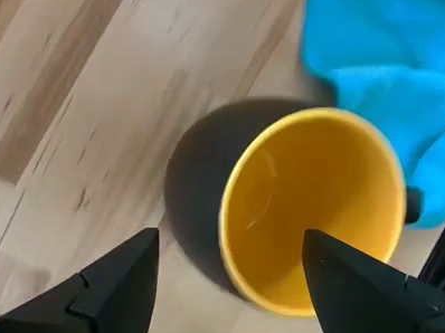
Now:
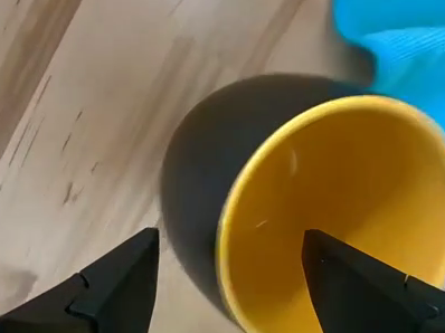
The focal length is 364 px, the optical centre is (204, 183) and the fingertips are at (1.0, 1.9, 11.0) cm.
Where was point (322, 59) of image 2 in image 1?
[294, 89]
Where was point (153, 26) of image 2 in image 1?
[156, 61]
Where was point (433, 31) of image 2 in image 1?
[382, 69]
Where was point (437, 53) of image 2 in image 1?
[386, 85]
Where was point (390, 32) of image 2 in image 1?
[349, 69]
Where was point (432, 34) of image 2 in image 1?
[381, 70]
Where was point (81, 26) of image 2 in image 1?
[97, 60]
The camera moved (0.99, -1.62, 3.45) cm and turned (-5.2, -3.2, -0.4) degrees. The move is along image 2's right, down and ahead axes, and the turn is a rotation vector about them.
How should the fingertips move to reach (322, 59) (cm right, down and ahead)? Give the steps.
Same point in image 1: (294, 89)
Lens distortion: small
With the camera's turn undone = (294, 89) rotated by (5.2, 3.2, 0.4) degrees = (320, 52)
Disparity in y = 52 - 59 = -7 px, too small to triangulate
Depth by eye: about 21.8 cm
Right of the camera = (x - centre x) * depth / focal length = (322 - 204) * 21.8 / 364 = 7.1 cm
Down from the camera = (y - centre y) * depth / focal length = (59 - 183) * 21.8 / 364 = -7.4 cm
Offset = (right, down, depth) - fingertips = (7.1, -7.4, 21.8) - (1.0, 1.9, 11.0) = (6.1, -9.3, 10.8) cm
If I closed now, would that point be between the fingertips? no
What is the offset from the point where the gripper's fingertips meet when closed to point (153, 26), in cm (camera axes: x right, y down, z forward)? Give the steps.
Same point in image 1: (156, 61)
Lens distortion: small
With the camera's turn undone = (156, 61) rotated by (5.2, 3.2, 0.4) degrees = (176, 24)
Disparity in x = 176 - 153 = 23 px
Pixels from centre = 176 - 204 = -28 px
Depth = (focal length * move right - pixels from centre * move ahead) / disparity = (364 * 0.99 - (-28) * 3.45) / 23 = (360.36 - (-96.6)) / 23 = 456.96 / 23 = 19.9 cm
Right of the camera = (x - centre x) * depth / focal length = (153 - 204) * 19.9 / 364 = -2.8 cm
Down from the camera = (y - centre y) * depth / focal length = (26 - 183) * 19.9 / 364 = -8.6 cm
Offset = (right, down, depth) - fingertips = (-2.8, -8.6, 19.9) - (1.0, 1.9, 11.0) = (-3.8, -10.5, 8.9) cm
If I closed now, would that point be between the fingertips? no
